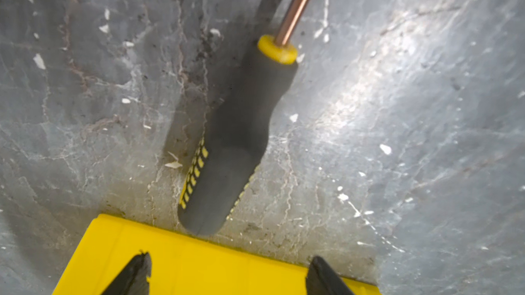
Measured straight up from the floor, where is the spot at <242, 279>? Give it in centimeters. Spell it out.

two centimetres

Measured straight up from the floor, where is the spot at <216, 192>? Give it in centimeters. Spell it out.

three centimetres

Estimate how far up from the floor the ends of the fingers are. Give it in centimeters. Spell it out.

five centimetres

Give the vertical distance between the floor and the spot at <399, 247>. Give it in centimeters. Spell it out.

zero centimetres

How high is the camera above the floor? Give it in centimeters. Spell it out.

nine centimetres

